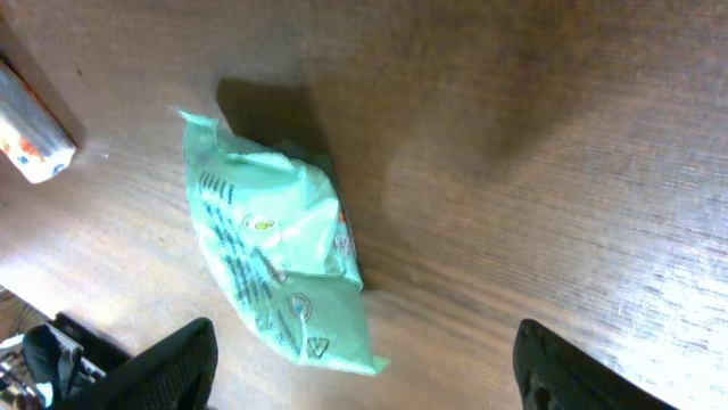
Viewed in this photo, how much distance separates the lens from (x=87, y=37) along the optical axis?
0.180m

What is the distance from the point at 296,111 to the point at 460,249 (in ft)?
0.264

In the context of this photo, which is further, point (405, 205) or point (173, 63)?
point (173, 63)

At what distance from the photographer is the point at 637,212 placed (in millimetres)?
101

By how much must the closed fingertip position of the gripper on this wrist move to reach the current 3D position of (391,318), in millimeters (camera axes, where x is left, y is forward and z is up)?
(-15, 82, -20)

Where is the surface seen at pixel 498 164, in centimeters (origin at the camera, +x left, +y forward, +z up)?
(-4.2, 11.3, 1.2)

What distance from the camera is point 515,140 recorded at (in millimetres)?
107

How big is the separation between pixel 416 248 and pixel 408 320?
44 millimetres

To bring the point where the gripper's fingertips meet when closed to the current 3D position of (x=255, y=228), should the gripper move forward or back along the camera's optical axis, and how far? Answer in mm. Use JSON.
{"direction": "forward", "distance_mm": 37}

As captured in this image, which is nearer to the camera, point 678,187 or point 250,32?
point 678,187

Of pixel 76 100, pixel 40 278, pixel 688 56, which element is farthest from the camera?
pixel 40 278

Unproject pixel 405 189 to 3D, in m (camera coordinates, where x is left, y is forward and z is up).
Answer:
(-0.016, 0.135, 0.005)

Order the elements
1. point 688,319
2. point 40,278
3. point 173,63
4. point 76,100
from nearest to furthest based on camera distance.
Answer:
1. point 688,319
2. point 173,63
3. point 76,100
4. point 40,278

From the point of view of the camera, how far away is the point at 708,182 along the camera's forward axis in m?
0.090

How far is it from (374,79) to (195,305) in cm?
24.9

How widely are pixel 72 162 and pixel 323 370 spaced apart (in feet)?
0.757

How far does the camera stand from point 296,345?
0.147m

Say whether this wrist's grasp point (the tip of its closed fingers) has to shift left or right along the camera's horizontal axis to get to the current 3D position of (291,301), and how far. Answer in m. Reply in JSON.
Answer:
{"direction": "left", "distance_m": 0.027}

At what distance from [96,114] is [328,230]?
0.566ft

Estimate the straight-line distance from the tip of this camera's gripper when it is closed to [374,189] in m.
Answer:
0.062

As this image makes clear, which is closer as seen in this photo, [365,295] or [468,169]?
[468,169]

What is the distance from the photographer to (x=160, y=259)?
10.82 inches

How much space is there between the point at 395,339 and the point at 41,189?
1.121 ft

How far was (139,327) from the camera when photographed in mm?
396

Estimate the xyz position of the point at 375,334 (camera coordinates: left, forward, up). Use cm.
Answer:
(-0.8, 19.0, -6.7)

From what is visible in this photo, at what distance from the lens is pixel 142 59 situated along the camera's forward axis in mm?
169

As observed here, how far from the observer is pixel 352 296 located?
15.9 cm
